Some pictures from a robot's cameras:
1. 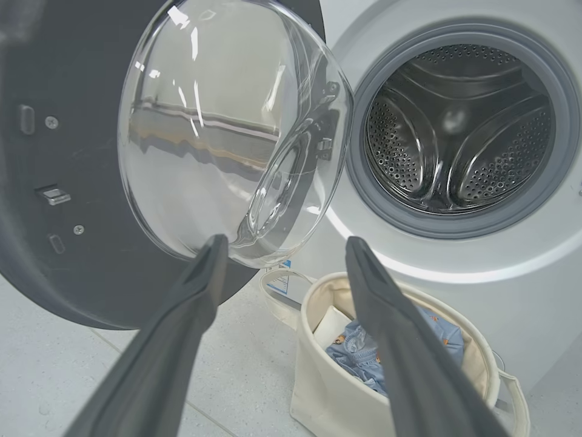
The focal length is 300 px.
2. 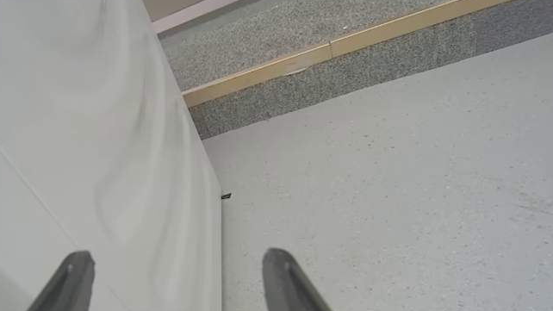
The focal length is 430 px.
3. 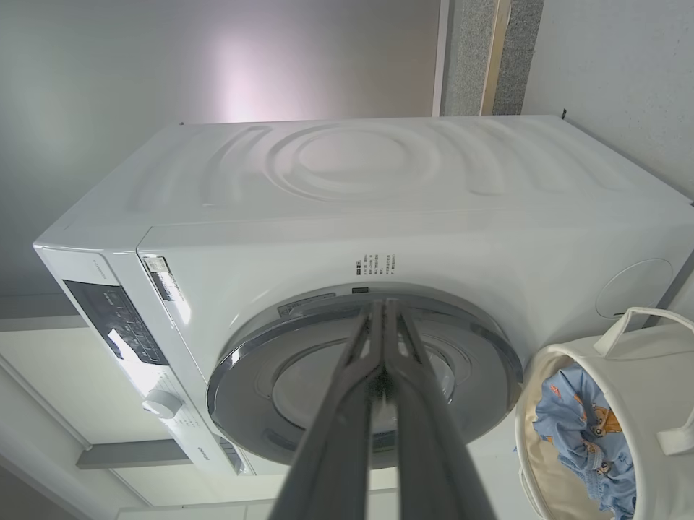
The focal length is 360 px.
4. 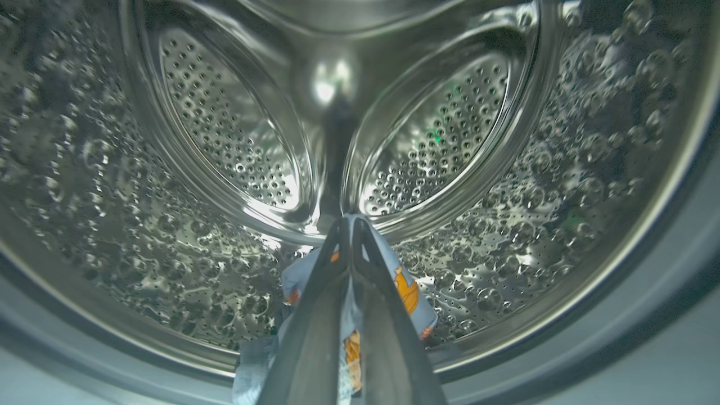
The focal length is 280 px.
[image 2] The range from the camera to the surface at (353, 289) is 55.0 cm.
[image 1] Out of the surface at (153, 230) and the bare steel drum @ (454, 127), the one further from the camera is the bare steel drum @ (454, 127).
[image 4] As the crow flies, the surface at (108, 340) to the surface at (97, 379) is 2.3 cm.
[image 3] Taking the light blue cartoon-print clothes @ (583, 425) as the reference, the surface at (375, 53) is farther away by 68.5 cm.
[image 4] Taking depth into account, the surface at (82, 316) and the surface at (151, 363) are 5.3 cm apart.
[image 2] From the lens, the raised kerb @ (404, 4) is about 84.8 cm away.
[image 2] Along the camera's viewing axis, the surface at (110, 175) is 30.8 cm out.
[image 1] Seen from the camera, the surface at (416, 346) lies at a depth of 6.2 cm.
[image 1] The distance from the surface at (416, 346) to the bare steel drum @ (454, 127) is 79.5 cm.
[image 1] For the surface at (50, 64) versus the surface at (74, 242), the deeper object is the surface at (74, 242).
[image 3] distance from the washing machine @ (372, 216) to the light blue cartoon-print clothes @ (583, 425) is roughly 37.0 cm
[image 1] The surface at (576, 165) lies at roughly 38.3 cm from the camera.
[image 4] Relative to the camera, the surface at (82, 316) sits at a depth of 16.6 cm.
